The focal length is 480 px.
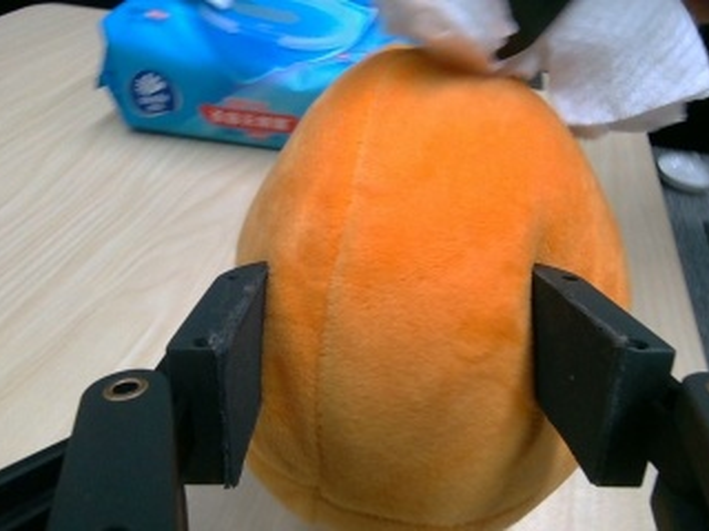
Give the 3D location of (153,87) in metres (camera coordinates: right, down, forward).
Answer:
(-0.120, -0.107, 0.286)

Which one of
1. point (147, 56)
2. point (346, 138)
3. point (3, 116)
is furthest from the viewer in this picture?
point (3, 116)

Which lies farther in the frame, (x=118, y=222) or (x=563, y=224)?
(x=118, y=222)

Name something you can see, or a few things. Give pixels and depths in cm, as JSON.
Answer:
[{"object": "plush ball", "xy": [415, 255], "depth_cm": 8.4}]

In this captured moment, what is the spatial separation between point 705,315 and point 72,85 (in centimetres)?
121.1

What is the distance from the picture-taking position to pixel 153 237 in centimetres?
24.5

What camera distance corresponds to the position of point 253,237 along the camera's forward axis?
10.5cm

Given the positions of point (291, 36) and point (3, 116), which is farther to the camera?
point (3, 116)

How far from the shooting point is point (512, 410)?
0.278ft

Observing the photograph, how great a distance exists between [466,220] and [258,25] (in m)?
0.253

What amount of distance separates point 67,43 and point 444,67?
0.458 metres

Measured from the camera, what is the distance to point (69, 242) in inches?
9.50

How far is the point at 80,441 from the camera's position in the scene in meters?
0.056

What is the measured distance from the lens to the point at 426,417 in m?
0.081

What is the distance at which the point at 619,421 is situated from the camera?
0.232 feet

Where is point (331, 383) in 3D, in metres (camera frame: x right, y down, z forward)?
(-0.004, 0.020, 0.081)

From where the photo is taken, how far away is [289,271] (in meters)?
0.088

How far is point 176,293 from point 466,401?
169 mm
